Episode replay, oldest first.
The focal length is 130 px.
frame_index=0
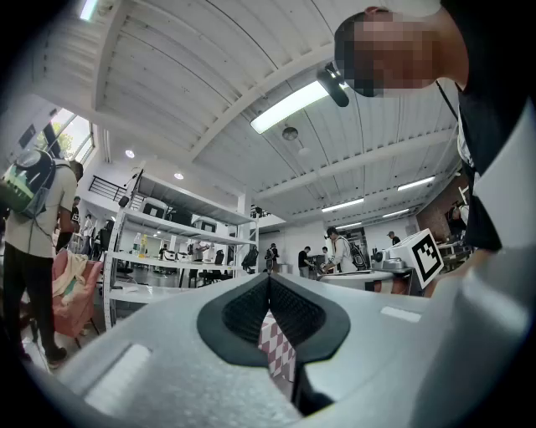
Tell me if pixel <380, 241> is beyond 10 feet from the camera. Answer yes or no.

Yes.

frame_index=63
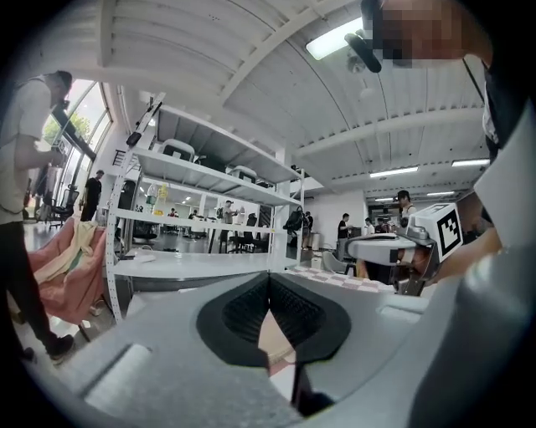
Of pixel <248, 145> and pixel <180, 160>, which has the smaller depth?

Pixel <180, 160>.

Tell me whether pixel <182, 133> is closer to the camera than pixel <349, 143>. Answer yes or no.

Yes.

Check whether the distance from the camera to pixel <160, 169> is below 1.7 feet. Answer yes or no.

No.

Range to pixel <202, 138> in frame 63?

Roughly 3.8 feet.

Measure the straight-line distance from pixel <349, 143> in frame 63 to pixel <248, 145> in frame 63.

Roughly 8.2 feet.

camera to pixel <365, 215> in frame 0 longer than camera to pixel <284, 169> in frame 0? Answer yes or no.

Yes.

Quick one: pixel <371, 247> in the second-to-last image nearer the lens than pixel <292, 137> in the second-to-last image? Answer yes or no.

No.

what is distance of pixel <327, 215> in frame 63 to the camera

Roughly 17.7 feet.

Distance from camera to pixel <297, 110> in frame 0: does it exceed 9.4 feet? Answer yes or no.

No.

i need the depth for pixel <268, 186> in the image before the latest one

Roughly 11.0 feet.

